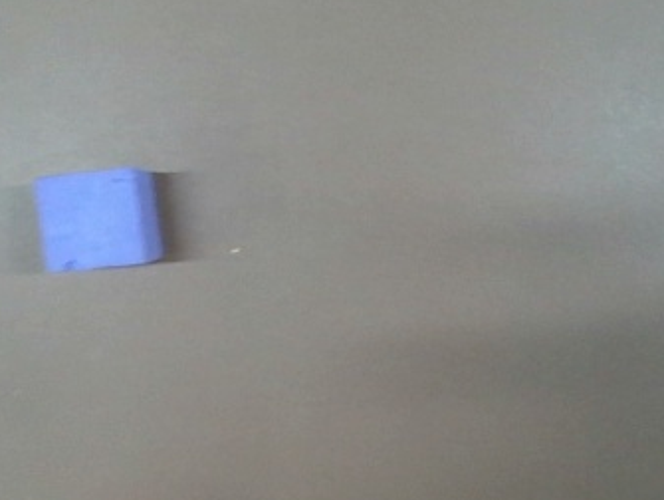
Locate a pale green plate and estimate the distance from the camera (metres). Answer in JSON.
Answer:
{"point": null, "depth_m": null}
How far back from the lens is the spot at (x=583, y=104), in metres? No need to be exact. Answer in JSON.
Answer:
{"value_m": 0.53}
Find a purple-blue cube. Give the pixel, then the depth in metres. Answer in JSON.
Answer:
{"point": [94, 221], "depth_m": 0.46}
From this vantage point, how far off is the spot at (x=256, y=221), in metres? No need to be exact. Answer in JSON.
Answer:
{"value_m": 0.53}
